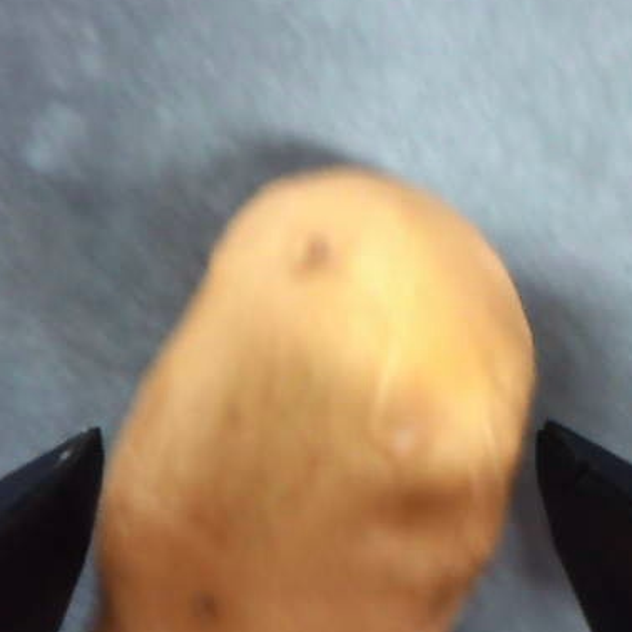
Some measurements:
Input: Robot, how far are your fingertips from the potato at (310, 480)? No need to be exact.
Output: Approximately 0.03 metres
